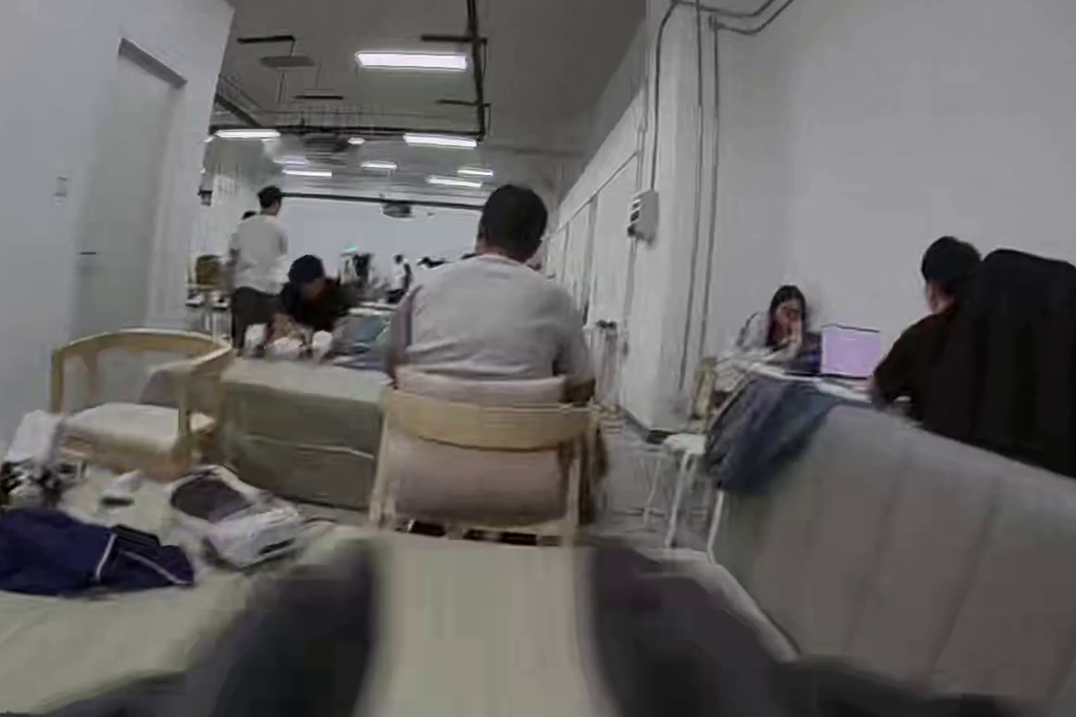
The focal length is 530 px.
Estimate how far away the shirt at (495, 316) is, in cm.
141.8
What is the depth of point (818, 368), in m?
1.97
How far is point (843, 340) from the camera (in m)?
1.83
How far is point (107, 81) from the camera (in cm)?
238.2
